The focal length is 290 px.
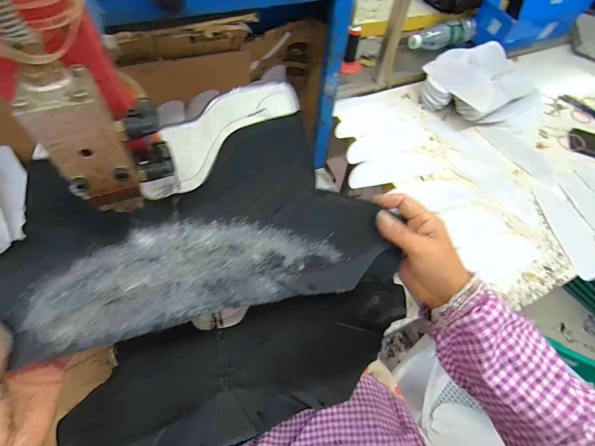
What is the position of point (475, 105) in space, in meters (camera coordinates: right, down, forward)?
(0.382, -0.254, 0.616)

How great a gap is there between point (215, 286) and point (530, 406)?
0.313 m

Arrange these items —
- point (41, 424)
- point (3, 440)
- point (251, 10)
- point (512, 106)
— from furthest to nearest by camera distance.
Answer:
point (512, 106) → point (251, 10) → point (41, 424) → point (3, 440)

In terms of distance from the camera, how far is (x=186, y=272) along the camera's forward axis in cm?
25.9

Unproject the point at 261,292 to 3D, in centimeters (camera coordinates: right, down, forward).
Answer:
(-3.5, 6.9, 28.3)

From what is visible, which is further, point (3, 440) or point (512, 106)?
point (512, 106)

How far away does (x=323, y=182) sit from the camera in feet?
2.095

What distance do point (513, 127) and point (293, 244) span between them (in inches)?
27.90

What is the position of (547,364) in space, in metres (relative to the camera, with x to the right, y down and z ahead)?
(0.247, 0.140, 0.284)

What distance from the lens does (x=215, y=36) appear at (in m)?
0.417

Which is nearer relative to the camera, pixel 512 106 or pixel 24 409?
pixel 24 409

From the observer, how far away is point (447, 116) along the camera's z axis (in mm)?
683

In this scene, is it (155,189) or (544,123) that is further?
(544,123)

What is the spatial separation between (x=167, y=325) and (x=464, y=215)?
509mm

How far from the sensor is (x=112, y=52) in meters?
0.170

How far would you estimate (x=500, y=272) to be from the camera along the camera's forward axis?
1.490 feet

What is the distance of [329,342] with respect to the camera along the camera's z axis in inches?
15.28

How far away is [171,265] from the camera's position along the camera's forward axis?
0.850 ft

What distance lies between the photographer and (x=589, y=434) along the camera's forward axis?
0.842 feet

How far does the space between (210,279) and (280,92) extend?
7.83 inches

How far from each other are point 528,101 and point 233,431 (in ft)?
3.056

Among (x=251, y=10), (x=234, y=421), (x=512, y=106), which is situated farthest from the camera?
(x=512, y=106)

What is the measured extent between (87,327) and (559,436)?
426 mm
